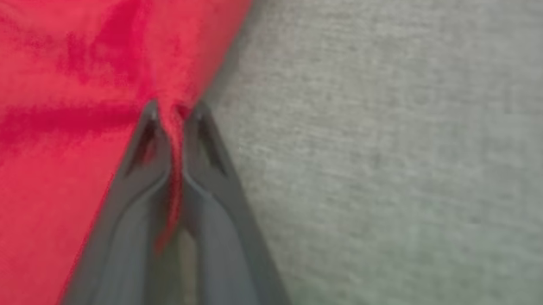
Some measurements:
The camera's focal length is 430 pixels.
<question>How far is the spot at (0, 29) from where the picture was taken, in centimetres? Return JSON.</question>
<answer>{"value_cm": 10.8}</answer>
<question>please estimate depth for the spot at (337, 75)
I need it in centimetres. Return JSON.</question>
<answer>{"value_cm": 10.0}</answer>
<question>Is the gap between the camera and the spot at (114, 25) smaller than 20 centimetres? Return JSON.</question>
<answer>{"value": true}</answer>
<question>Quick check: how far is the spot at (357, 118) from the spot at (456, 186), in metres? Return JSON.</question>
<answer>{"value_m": 0.022}</answer>
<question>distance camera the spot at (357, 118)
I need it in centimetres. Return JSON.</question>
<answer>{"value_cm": 9.5}</answer>
